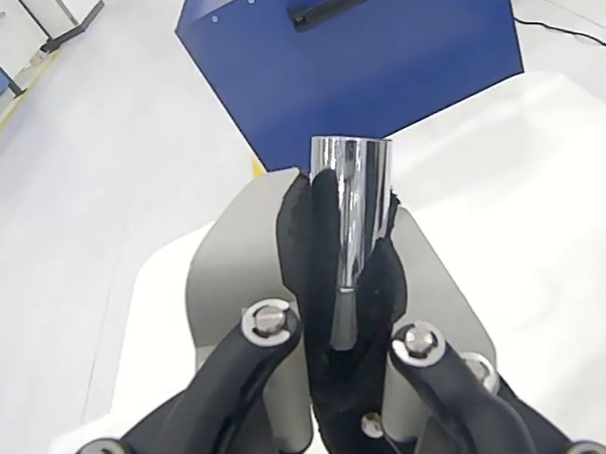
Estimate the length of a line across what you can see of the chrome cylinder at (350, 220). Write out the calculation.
True size ≈ 4.8 cm
Edge pixels: (350, 136), (350, 347)
Size in the image = 347 - 136 = 211 px
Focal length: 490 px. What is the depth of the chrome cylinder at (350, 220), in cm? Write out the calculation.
Depth = focal length · true size / size in the image = 490 · 4.8 / 211 = 11.1 cm
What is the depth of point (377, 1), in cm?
59.1
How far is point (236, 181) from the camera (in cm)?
193.1
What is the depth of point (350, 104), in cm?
66.2
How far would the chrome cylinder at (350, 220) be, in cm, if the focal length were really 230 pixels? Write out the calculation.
Depth = focal length · true size / size in the image = 230 · 4.8 / 211 = 5.2 cm
